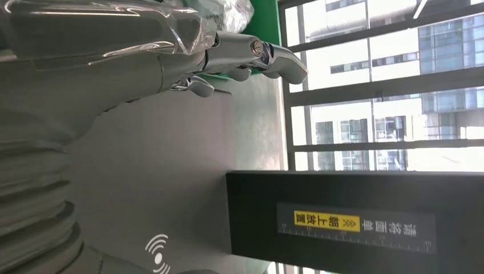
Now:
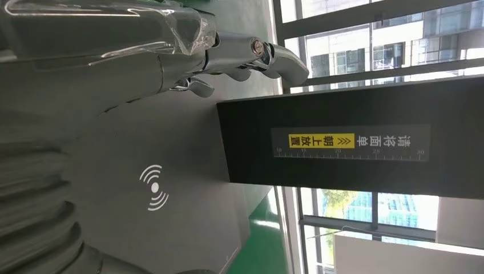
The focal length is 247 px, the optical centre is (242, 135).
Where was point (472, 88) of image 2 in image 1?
[470, 184]
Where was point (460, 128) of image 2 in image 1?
[465, 223]
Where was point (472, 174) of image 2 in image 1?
out of view
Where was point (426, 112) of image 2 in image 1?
[429, 203]
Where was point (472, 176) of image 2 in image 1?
out of view
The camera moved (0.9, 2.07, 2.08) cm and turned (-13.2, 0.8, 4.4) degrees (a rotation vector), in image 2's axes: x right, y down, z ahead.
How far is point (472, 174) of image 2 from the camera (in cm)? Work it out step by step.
Match in image 1: out of view, so can't triangulate
Depth by eye: about 26.5 cm
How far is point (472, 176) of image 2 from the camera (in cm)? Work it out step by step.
Match in image 1: out of view, so can't triangulate
Depth by eye: about 26.5 cm
